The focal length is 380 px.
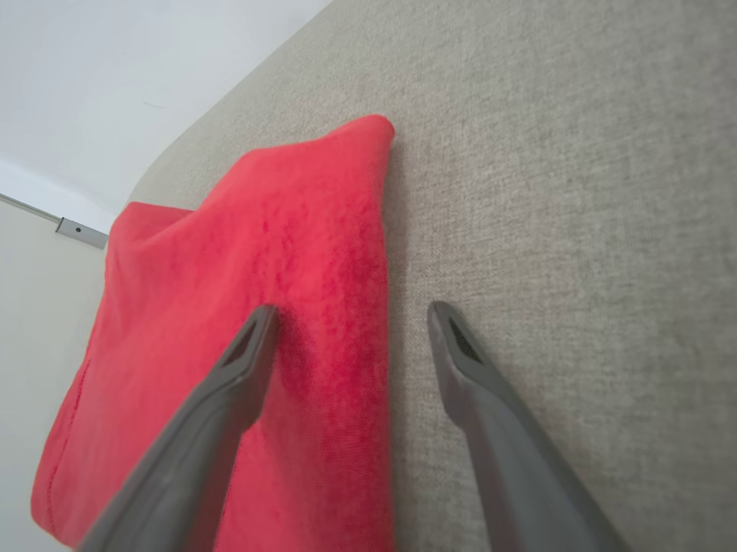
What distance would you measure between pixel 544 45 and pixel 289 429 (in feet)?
0.43

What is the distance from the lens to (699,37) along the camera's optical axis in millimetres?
82

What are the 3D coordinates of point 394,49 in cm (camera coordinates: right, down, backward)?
(1.1, -9.9, -17.2)

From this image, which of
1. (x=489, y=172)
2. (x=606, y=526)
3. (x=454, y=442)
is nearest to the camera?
(x=606, y=526)

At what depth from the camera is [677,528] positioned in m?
0.06

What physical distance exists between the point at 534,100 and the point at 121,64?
674 mm

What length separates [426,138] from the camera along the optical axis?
132 millimetres

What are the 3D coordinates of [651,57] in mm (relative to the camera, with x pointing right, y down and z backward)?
(65, -50, -88)

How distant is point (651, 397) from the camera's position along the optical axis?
0.07 metres

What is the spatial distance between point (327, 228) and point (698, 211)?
0.281 ft

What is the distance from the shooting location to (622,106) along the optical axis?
89 millimetres

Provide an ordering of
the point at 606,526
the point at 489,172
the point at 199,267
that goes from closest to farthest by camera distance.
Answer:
the point at 606,526 < the point at 489,172 < the point at 199,267

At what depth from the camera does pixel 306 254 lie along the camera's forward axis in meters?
0.11

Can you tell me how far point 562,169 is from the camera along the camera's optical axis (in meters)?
0.09

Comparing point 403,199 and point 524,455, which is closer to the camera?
point 524,455

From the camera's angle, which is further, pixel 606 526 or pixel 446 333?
pixel 446 333

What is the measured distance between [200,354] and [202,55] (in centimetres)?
55.2

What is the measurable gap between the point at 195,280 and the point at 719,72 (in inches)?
6.26

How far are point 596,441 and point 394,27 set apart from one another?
0.19 m

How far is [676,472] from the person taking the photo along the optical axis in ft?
0.19

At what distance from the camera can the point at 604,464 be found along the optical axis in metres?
0.07

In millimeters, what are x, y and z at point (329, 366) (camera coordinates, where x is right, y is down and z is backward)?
(-10, 24, -100)

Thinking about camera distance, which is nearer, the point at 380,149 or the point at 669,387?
the point at 669,387
